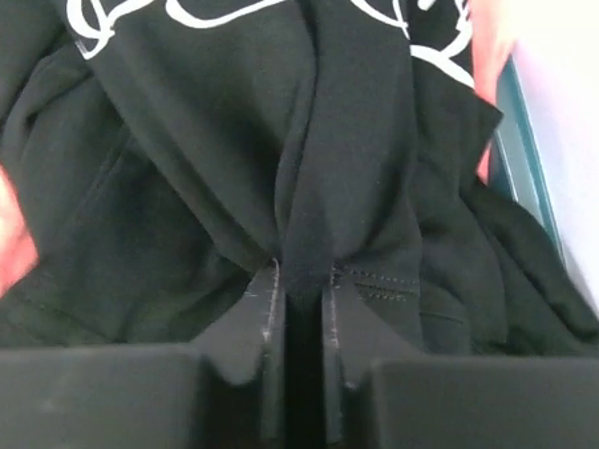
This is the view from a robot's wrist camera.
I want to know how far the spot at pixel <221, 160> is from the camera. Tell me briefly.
139 mm.
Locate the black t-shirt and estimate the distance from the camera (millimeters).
<158, 152>, 146 mm
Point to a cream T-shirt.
This image doesn't seem to have a cream T-shirt in it.
